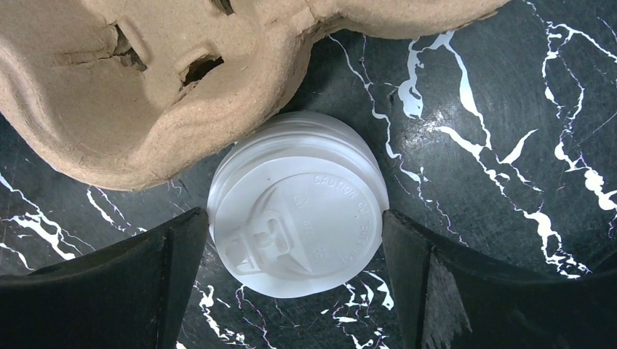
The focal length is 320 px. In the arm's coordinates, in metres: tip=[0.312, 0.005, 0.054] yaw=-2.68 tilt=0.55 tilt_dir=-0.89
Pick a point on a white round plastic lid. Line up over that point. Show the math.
White round plastic lid: at (296, 232)
Spot straight below the gripper: (292, 214)
Gap right in the picture ≈ 0.003 m
Gap up in the picture ≈ -0.006 m
Picture right, in the arm's axes = (cos(yaw), sin(yaw)) = (cos(-2.68), sin(-2.68)) = (-0.895, -0.445)
Picture up, in the arm's axes = (-sin(yaw), cos(yaw)) = (0.445, -0.895)
Move = gap right × picture right + gap up × picture up = 0.003 × (-0.895, -0.445) + (-0.006) × (0.445, -0.895) = (-0.005, 0.004) m
New position = tip + move = (0.312, 0.005) + (-0.005, 0.004) = (0.307, 0.009) m
Distance to move = √((-0.005)² + 0.004²) = 0.006 m
Lined up already (within 0.02 m)? 0.006 < 0.02, so yes
